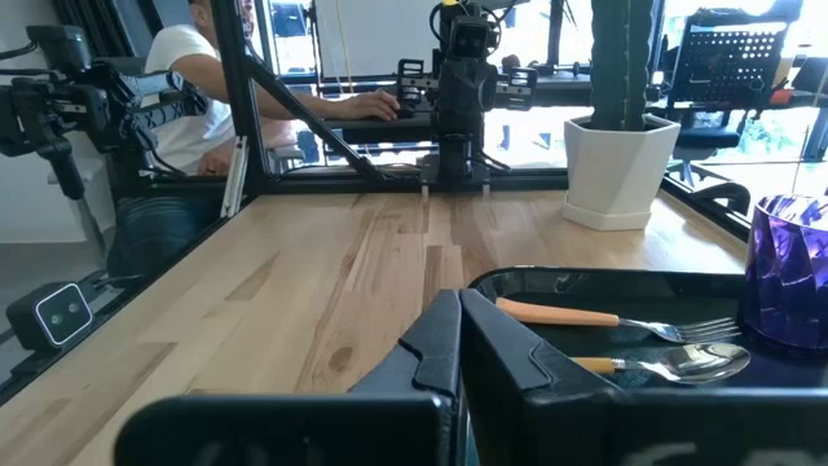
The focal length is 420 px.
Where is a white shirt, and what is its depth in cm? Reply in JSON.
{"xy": [190, 135], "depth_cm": 87.0}
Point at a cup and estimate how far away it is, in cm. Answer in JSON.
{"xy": [783, 310], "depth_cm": 33.3}
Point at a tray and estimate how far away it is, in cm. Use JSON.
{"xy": [660, 297], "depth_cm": 42.3}
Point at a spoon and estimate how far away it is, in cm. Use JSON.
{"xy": [694, 364], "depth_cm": 33.6}
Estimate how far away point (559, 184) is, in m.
0.754
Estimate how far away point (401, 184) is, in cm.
76.4
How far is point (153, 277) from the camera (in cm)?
49.7
